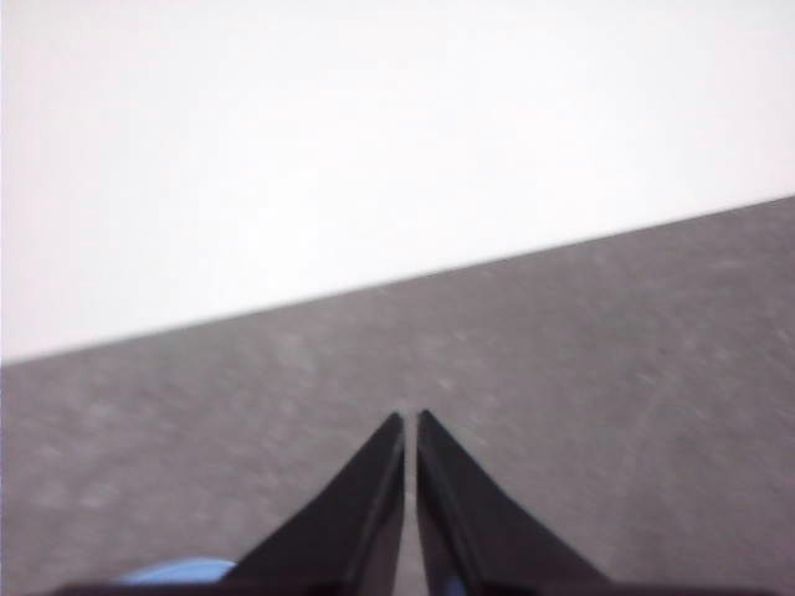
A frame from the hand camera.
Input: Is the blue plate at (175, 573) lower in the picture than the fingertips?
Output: Yes.
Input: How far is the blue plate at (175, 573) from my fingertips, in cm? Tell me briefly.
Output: Distance is 30 centimeters.
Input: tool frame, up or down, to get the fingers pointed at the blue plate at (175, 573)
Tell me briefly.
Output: It's down.
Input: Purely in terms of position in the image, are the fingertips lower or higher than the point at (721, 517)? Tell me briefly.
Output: The fingertips are higher in the image.
